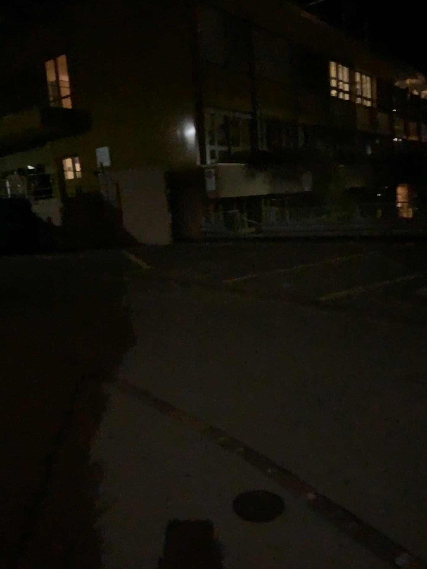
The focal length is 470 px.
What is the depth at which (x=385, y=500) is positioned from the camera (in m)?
2.44

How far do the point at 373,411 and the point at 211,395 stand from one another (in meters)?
1.26

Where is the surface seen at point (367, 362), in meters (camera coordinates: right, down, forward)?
(1.44, 0.78, 4.42)

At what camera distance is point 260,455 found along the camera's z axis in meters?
2.92

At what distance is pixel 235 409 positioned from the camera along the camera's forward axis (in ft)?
11.8

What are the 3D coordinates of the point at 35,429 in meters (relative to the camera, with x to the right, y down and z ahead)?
(-1.28, 1.09, 3.43)

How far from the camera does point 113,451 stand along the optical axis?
3.06 metres

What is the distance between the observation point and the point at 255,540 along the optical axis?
2205mm

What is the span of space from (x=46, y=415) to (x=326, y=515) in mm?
2261

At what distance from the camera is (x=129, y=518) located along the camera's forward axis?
2.38m

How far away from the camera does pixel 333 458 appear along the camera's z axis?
2.84 meters

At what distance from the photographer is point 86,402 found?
388 centimetres

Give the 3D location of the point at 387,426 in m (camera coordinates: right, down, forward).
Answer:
(1.17, 1.00, 3.19)

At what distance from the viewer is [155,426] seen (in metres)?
3.38

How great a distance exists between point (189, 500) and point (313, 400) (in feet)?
4.91

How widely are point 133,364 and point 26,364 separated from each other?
3.61ft
